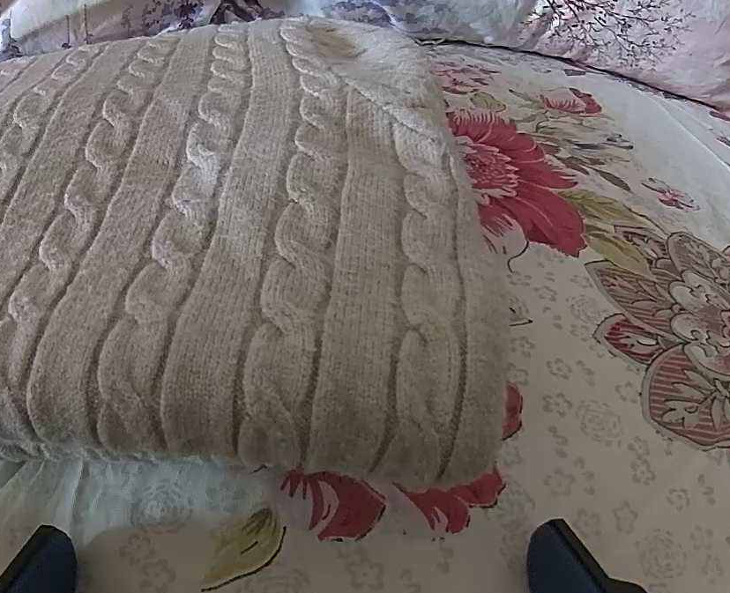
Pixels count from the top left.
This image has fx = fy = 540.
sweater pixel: column 187, row 258
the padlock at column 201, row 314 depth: Padlock not found.
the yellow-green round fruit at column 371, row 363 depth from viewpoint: Not in this picture.
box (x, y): No box in this image.
